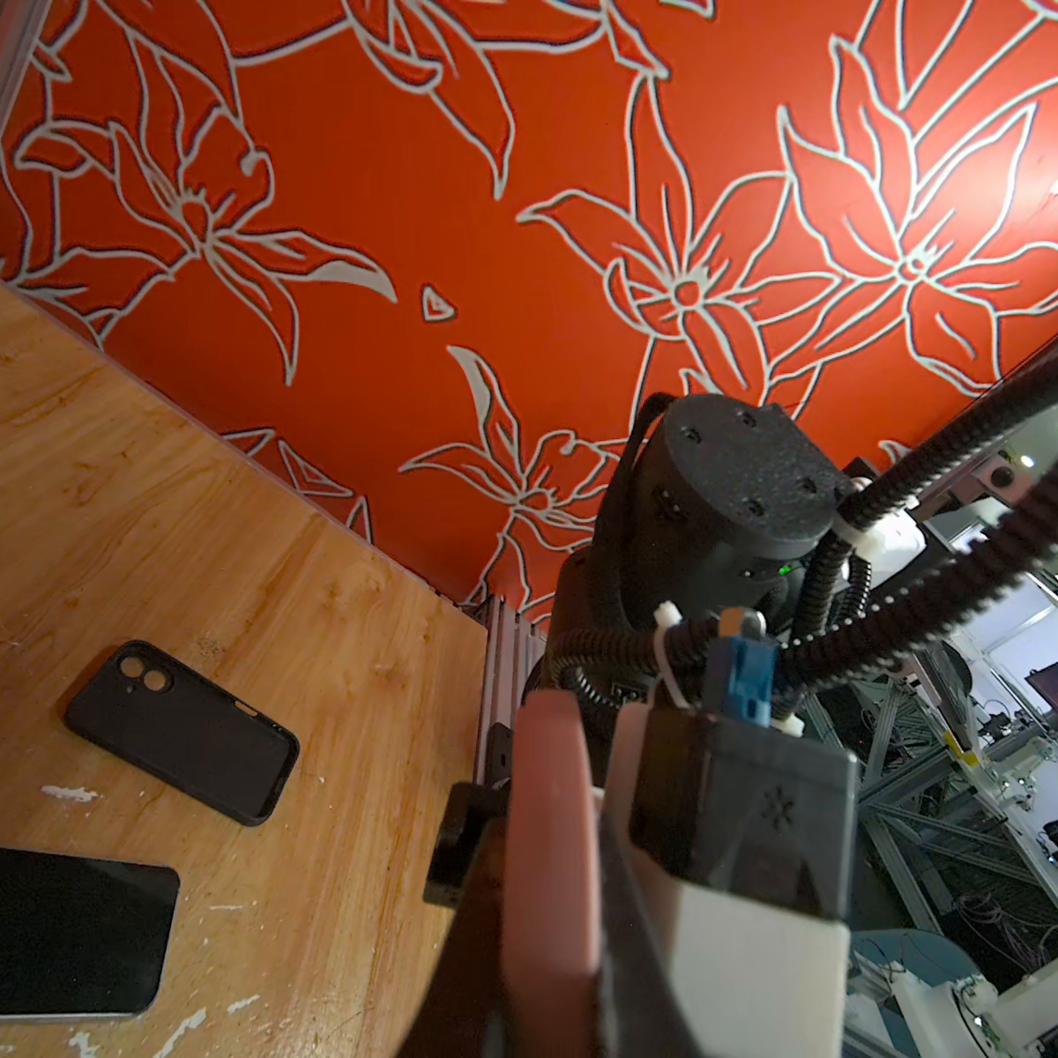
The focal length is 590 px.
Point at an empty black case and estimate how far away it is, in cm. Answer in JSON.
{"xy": [185, 729], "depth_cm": 43.2}
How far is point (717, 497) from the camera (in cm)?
18.6
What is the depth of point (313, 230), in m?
0.640
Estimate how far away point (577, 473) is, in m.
0.776
